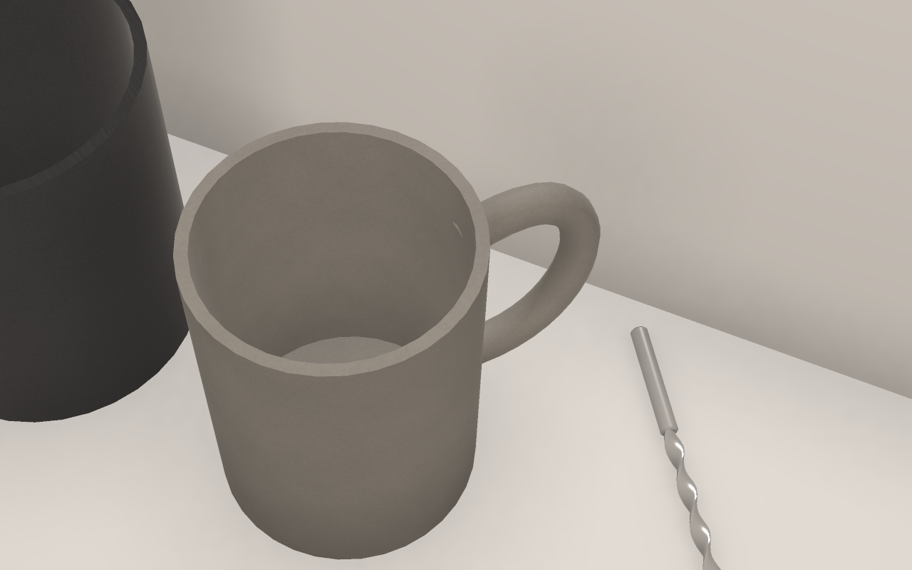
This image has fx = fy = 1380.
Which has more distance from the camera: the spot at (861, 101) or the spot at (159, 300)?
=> The spot at (159, 300)
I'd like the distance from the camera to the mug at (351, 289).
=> About 0.361m
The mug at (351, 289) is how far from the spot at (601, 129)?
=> About 0.077m
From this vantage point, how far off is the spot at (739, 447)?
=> About 0.367m
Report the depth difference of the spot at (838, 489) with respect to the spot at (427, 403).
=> About 0.064m
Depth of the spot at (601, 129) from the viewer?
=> About 0.344m
